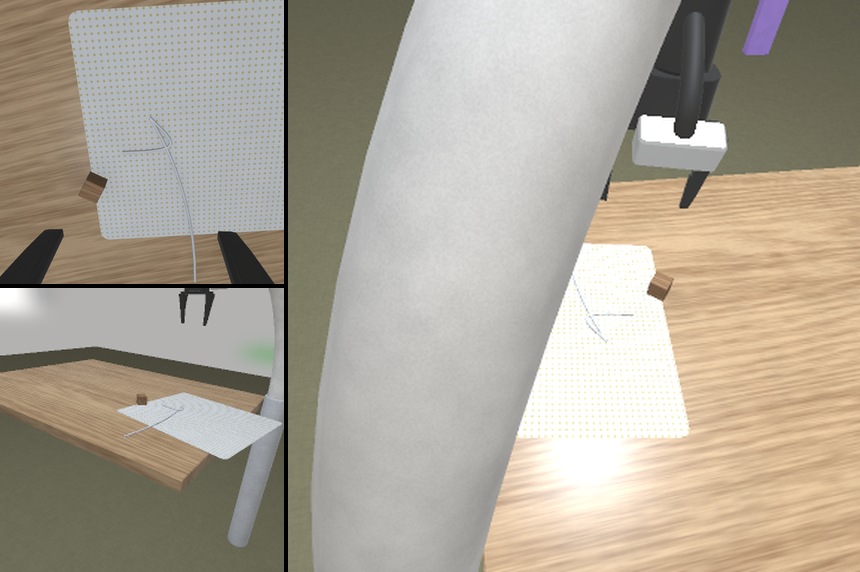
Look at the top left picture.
greater camera distance (pixel (167, 16), pixel (222, 150))	pixel (222, 150)
viewer distance to the block near (93, 187) (meters)	0.356
range to pixel (201, 111) (meters)	0.343
camera depth of pixel (273, 244) (meters)	0.412
sensor-to-pixel (96, 173) distance (meters)	0.380
pixel (51, 49) camera range (meters)	0.326
